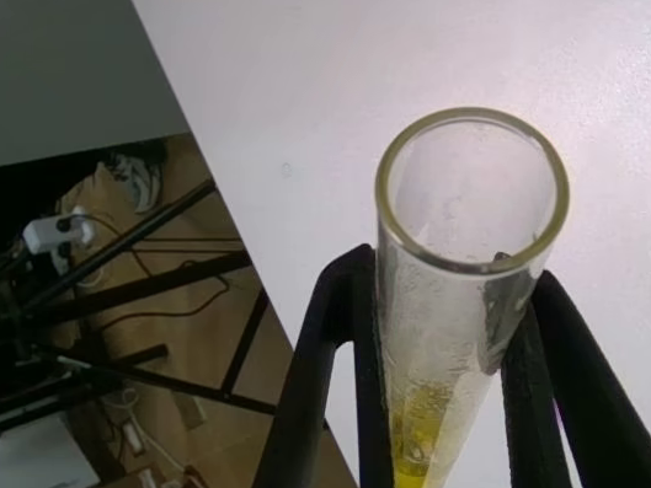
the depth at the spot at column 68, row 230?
241.3 centimeters.
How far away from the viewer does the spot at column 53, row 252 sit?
257.0 centimeters.
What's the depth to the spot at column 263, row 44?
44.3 centimeters.
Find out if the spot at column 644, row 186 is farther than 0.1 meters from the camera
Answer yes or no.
Yes.
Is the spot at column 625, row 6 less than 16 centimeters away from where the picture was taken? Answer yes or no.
No.
